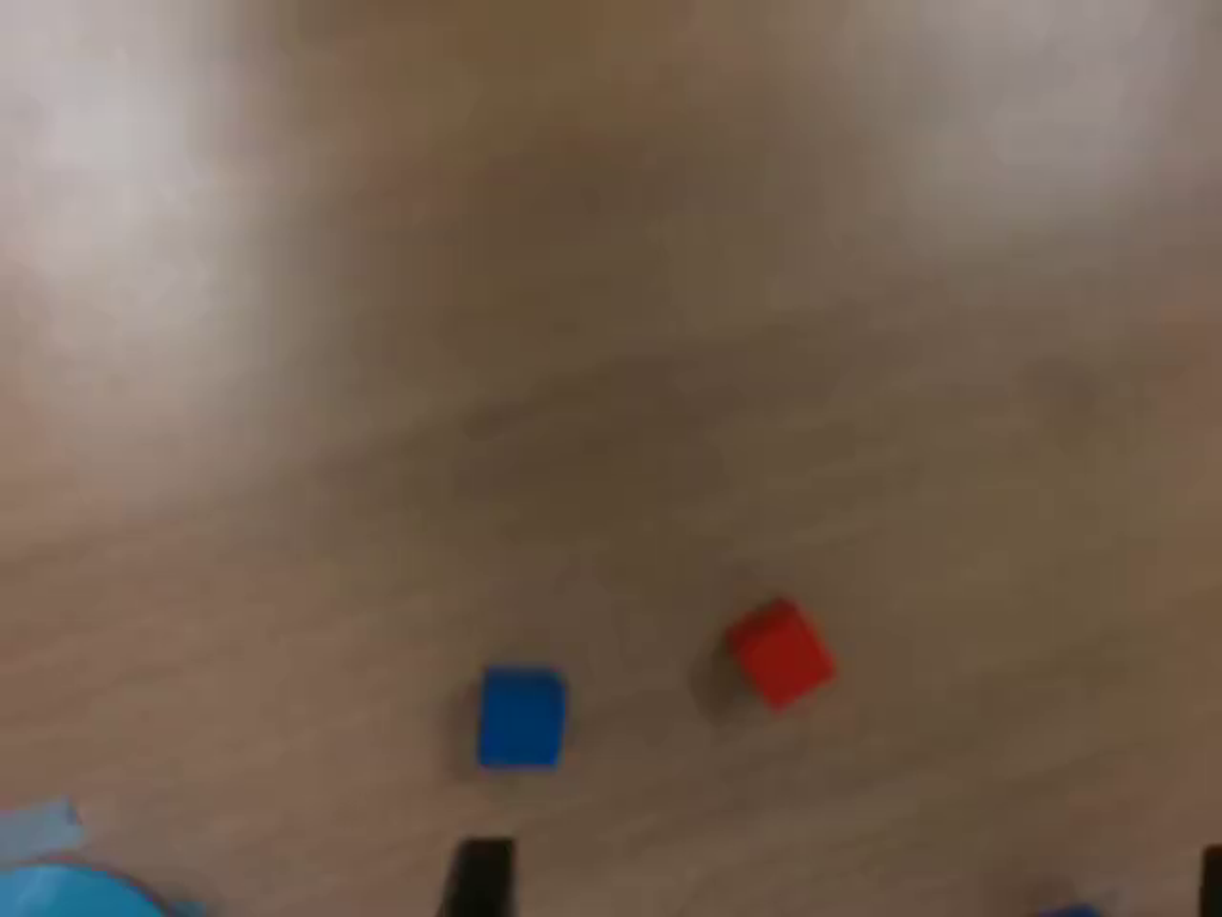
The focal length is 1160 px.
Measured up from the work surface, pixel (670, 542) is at 0 cm.
